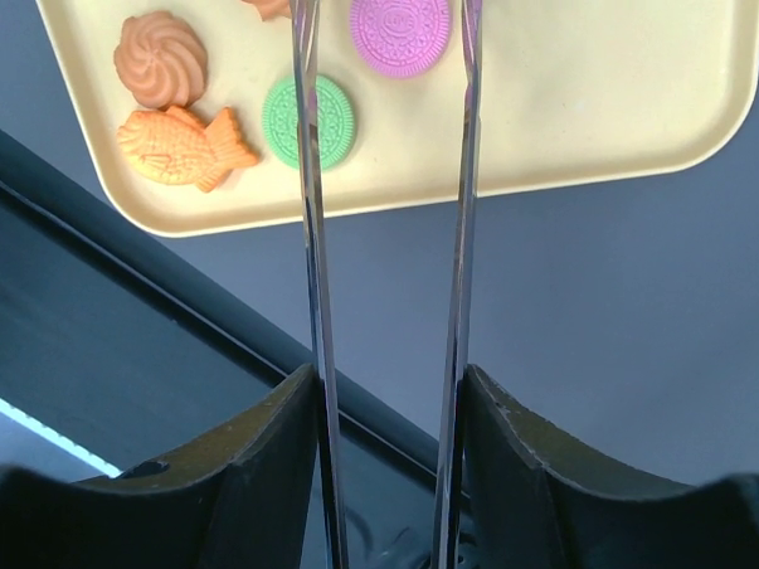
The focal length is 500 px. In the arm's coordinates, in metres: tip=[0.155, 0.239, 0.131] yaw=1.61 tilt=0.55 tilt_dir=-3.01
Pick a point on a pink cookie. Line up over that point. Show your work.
Pink cookie: at (400, 37)
Going straight down, the gripper lands at: (405, 270)
Gap right in the image: about -0.003 m
Gap up in the image: about 0.110 m
Image right, in the arm's axes = (cos(yaw), sin(yaw)) = (cos(1.61), sin(1.61)) = (-0.039, 0.999)
Image up, in the arm's axes = (-sin(yaw), cos(yaw)) = (-0.999, -0.039)
Move = gap right * image right + gap up * image up = -0.003 * (-0.039, 0.999) + 0.110 * (-0.999, -0.039) = (-0.110, -0.007) m
Target = tip + move = (0.155, 0.239) + (-0.110, -0.007) = (0.045, 0.232) m
Length of the move = sqrt((-0.110)^2 + (-0.007)^2) = 0.110 m
Lined up before moving (within 0.02 m)? 0.110 >= 0.02, so no
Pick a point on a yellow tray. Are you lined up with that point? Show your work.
Yellow tray: at (613, 88)
Going straight down, the gripper lands at: (405, 270)
Gap right in the image: about 0.095 m
Gap up in the image: about 0.090 m
Image right, in the arm's axes = (cos(yaw), sin(yaw)) = (cos(1.61), sin(1.61)) = (-0.039, 0.999)
Image up, in the arm's axes = (-sin(yaw), cos(yaw)) = (-0.999, -0.039)
Move = gap right * image right + gap up * image up = 0.095 * (-0.039, 0.999) + 0.090 * (-0.999, -0.039) = (-0.094, 0.091) m
Target = tip + move = (0.155, 0.239) + (-0.094, 0.091) = (0.061, 0.330) m
Length of the move = sqrt((-0.094)^2 + 0.091^2) = 0.131 m
Lined up (within 0.02 m)? 0.131 >= 0.02, so no
